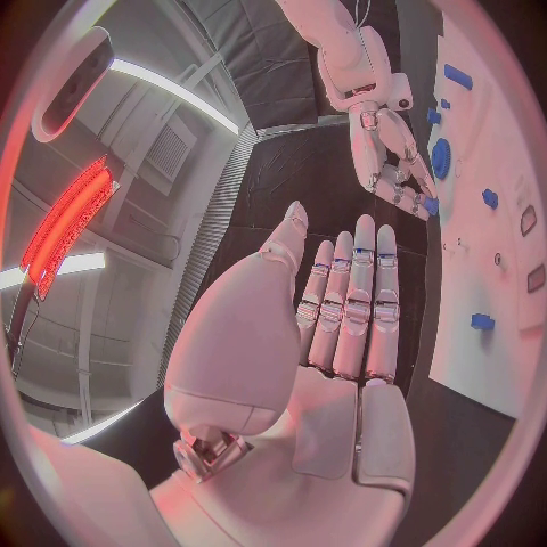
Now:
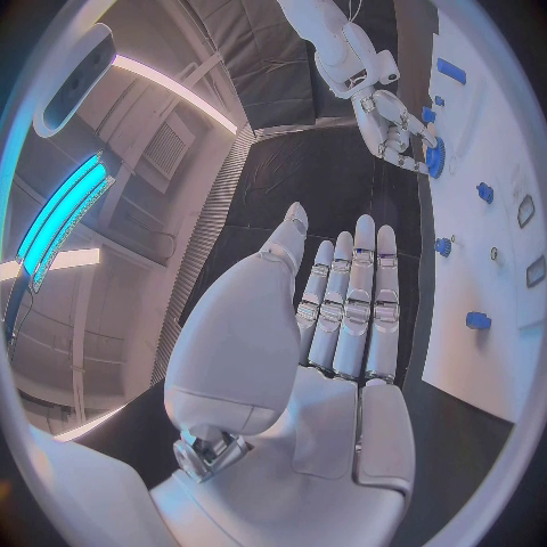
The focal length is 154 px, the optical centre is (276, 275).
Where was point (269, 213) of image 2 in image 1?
[273, 213]
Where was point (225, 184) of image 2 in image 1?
[228, 184]
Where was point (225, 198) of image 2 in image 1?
[228, 199]
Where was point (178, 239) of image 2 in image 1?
[182, 241]
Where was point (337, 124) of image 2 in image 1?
[340, 122]
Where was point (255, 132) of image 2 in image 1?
[258, 132]
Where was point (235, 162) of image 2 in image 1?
[238, 162]
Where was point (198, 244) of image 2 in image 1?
[203, 245]
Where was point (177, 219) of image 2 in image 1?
[181, 221]
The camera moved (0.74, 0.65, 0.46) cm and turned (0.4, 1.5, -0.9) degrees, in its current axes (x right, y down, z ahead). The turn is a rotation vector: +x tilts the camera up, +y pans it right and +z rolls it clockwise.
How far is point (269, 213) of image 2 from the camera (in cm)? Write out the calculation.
Same point in image 1: (273, 213)
Lens distortion: too large to triangulate
Depth by eye ≈ 97.6 cm
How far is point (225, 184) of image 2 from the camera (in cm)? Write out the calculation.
Same point in image 1: (228, 184)
Lens distortion: too large to triangulate
Depth by eye ≈ 135.2 cm
